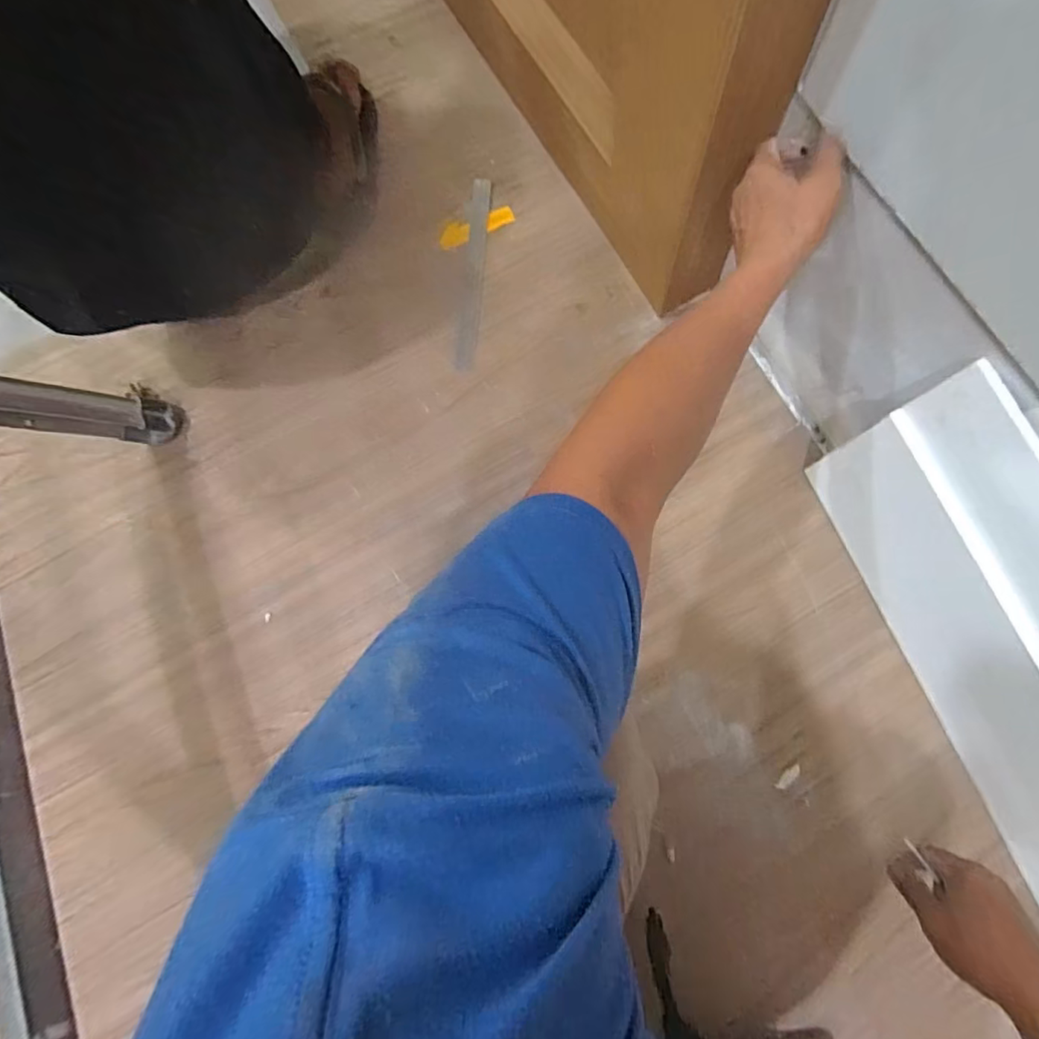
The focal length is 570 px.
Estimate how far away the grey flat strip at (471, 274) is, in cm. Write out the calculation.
Edges: (482, 178), (464, 370)
True size: about 26.6 cm
Size in the image = sqrt((482 - 464)^2 + (370 - 178)^2) = 193 px
Distance = focal length * true size / size in the image = 570 * 26.6 / 193 = 78.6 cm
